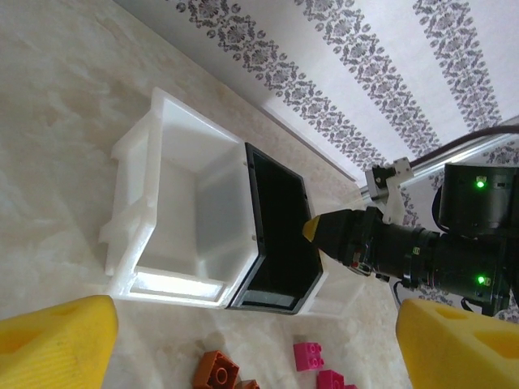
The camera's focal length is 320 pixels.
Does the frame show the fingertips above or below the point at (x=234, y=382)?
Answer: above
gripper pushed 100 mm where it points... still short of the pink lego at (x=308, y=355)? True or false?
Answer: true
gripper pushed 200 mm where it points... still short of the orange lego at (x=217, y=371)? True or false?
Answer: false
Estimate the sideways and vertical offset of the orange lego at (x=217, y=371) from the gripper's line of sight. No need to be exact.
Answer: left 34 mm; down 192 mm
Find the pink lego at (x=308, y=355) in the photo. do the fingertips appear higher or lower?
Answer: higher
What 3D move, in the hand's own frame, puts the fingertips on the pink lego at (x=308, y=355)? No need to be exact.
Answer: right 66 mm; down 281 mm; forward 202 mm
